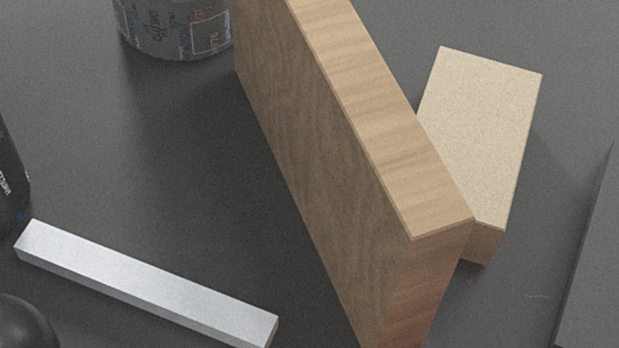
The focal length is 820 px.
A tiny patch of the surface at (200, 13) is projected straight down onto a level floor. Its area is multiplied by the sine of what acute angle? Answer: 0 deg
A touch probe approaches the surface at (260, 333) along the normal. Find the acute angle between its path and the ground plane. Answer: 90 deg
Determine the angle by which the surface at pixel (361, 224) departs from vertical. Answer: 0 deg
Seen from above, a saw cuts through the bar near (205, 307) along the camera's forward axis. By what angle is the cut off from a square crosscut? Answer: 22 deg
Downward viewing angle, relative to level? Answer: 57 deg
